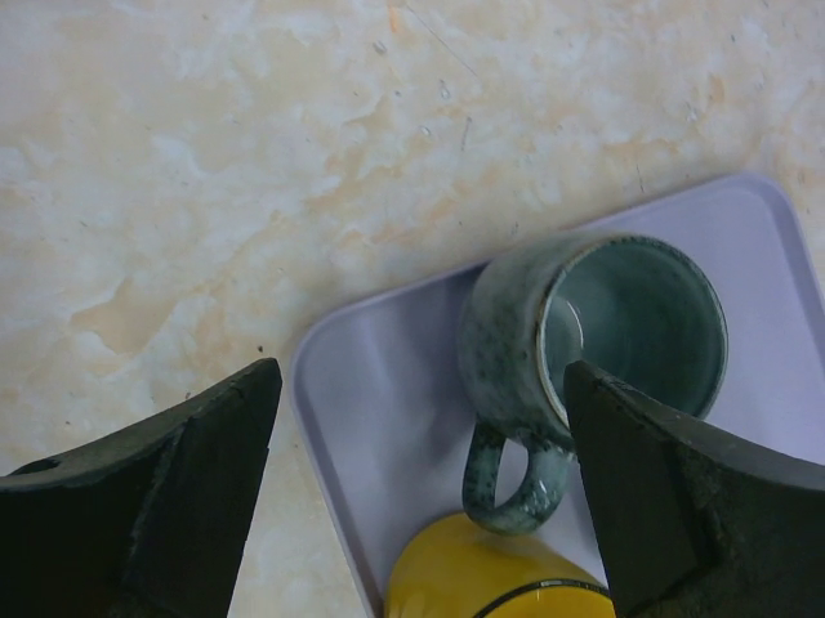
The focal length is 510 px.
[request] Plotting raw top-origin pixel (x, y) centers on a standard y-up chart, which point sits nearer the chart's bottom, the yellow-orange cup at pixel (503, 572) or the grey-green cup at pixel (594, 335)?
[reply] the grey-green cup
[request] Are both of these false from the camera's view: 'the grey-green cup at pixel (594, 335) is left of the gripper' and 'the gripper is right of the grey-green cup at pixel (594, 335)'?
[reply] yes
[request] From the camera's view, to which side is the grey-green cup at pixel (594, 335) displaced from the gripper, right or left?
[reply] right
